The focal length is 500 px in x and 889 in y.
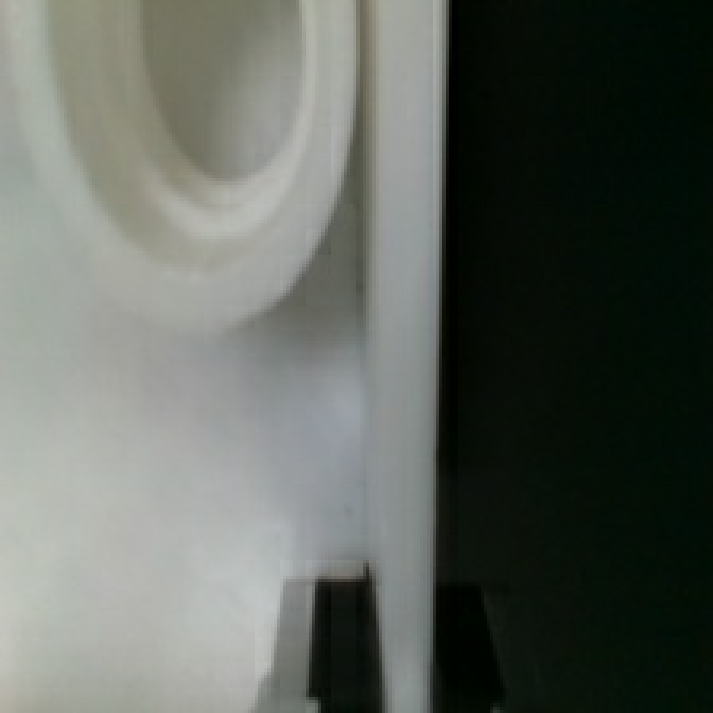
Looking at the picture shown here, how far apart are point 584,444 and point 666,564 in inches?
1.14

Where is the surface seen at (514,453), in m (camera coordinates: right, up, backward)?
(0.031, -0.012, -0.104)

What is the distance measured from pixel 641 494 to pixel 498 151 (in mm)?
55

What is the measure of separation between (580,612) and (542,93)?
2.58 inches

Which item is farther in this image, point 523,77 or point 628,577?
point 628,577

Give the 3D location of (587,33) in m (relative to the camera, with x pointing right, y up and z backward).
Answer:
(0.041, 0.032, -0.091)

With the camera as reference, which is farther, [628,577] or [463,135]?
[628,577]

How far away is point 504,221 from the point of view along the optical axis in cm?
9.5

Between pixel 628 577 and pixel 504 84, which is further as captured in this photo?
pixel 628 577

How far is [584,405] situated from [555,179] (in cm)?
2.8

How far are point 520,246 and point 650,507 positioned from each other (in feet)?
0.155

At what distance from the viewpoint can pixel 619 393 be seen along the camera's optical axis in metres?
0.104

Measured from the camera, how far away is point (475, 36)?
0.291 ft

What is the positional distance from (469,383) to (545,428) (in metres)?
0.018

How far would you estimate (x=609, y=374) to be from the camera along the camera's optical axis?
10.3 centimetres

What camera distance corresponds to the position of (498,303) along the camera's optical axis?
0.098m

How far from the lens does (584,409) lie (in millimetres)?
104

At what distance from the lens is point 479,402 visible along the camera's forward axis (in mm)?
101

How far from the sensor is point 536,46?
0.295 feet

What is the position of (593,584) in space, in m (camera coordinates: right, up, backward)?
(0.052, -0.029, -0.112)

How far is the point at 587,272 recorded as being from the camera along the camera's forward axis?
0.099 metres
